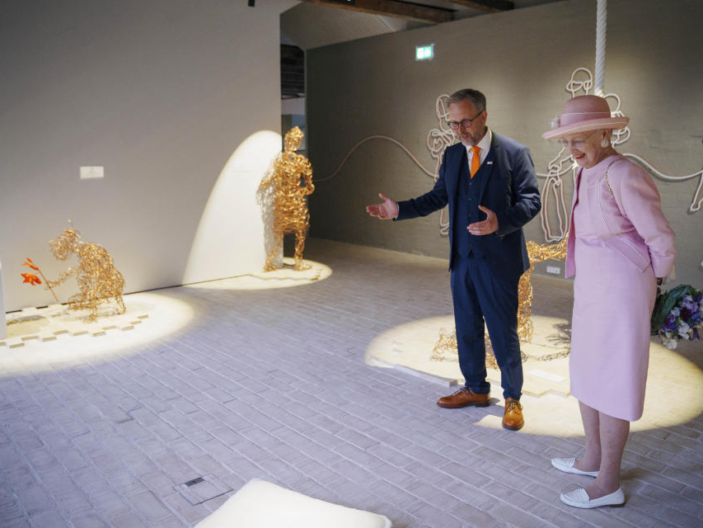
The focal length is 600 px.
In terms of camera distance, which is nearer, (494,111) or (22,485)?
(22,485)

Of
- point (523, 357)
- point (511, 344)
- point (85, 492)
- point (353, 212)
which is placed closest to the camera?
point (85, 492)

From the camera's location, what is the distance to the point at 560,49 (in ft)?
23.2

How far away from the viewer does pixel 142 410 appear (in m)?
3.68

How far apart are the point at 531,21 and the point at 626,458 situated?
5.84m

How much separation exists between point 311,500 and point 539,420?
1.66m

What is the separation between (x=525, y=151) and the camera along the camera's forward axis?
3.30 m

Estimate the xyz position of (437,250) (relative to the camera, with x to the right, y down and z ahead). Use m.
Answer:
(1.26, -0.20, 8.86)

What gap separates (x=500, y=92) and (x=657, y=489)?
5.94 m

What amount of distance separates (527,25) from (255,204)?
4.00 meters

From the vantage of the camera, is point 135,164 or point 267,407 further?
point 135,164

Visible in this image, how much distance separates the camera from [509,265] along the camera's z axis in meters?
3.28

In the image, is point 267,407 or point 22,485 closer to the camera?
point 22,485

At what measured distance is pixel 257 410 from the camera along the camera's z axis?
12.1 ft

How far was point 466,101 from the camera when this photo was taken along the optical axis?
124 inches

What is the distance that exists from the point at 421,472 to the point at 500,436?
0.60m

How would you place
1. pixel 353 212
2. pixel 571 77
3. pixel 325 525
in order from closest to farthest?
pixel 325 525, pixel 571 77, pixel 353 212

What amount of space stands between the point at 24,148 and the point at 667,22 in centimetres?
653

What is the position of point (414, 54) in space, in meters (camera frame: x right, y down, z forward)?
(0.91, -3.03, 8.74)

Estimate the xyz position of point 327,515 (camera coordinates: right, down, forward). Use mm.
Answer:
(-93, 978, 2345)

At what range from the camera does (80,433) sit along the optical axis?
3379mm

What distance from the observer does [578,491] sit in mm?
2700

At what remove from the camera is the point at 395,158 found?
9226mm
